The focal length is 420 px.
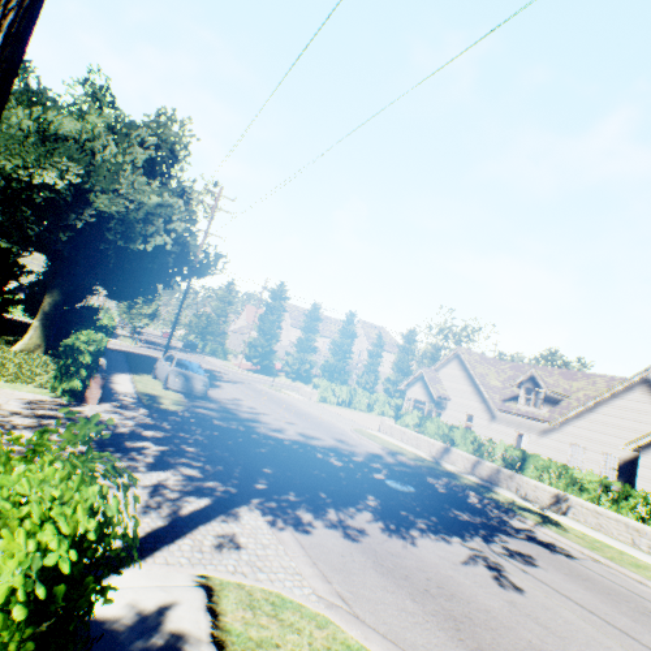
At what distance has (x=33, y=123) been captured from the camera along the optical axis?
59.1 feet

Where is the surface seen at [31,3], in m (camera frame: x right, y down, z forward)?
(-1.84, -2.04, 2.67)

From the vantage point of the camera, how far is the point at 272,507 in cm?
887

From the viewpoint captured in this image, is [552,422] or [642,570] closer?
[642,570]

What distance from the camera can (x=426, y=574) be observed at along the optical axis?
24.4ft

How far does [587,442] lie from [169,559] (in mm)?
26260

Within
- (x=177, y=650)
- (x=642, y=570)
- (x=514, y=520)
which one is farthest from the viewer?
(x=514, y=520)

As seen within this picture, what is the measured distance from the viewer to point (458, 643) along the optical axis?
221 inches

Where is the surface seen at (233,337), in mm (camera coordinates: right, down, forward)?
(-16237, 1994, 77039)

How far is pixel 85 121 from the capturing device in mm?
20282

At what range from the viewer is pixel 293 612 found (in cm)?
529

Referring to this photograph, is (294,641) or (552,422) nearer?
(294,641)

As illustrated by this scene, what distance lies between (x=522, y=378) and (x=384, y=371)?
41757mm

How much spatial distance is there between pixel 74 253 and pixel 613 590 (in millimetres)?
20915

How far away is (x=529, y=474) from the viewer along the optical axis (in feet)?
57.9

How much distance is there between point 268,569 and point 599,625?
5.85m

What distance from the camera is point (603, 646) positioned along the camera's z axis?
6.45 meters

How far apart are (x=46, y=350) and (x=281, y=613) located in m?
21.3

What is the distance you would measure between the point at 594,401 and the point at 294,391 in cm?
2534

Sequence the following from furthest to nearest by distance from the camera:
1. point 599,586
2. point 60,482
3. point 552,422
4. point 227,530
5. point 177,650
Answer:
point 552,422
point 599,586
point 227,530
point 177,650
point 60,482

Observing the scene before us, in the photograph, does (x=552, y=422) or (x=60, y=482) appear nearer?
(x=60, y=482)

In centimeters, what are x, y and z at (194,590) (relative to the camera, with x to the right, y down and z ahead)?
(-153, 314, 528)

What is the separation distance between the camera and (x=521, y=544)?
10639 mm
